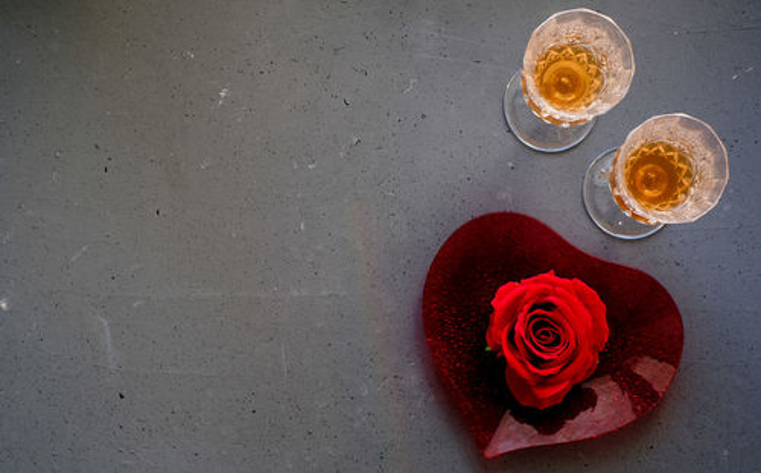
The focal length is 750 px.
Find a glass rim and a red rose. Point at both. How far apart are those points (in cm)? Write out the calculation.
Glass rim: at (591, 105), depth ≈ 44.0 cm
Red rose: at (547, 336), depth ≈ 41.1 cm
Gap across the image ≈ 13.6 cm
Depth gap = 44.0 − 41.1 = 2.9 cm
Distance = √(gap across the image² + depth gap²) = √(13.6² + 2.9²) = 13.9 cm
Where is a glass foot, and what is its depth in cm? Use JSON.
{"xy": [609, 204], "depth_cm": 47.1}
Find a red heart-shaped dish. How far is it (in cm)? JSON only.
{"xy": [484, 374], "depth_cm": 45.0}
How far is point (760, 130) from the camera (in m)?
0.474
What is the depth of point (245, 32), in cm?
48.9
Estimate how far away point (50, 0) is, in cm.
49.2
